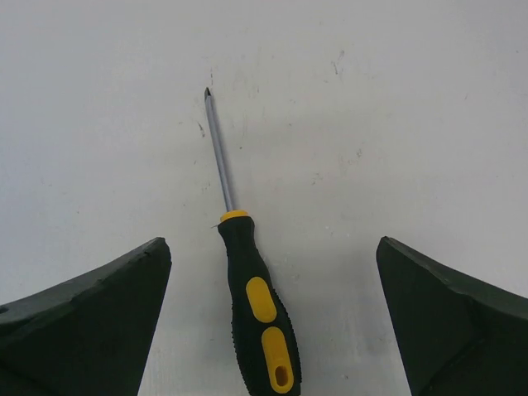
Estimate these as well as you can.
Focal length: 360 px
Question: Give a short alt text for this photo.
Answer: Screwdriver on a pale, marked surface between gripper fingers

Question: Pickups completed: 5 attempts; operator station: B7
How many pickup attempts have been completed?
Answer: 5 pickup attempts have been completed.

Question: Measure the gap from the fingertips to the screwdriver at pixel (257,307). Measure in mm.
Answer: 43

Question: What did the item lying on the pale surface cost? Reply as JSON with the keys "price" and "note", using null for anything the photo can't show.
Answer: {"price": null, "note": "The photo does not show what it cost."}

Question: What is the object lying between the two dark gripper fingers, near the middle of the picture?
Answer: It is a screwdriver with a black and yellow handle.

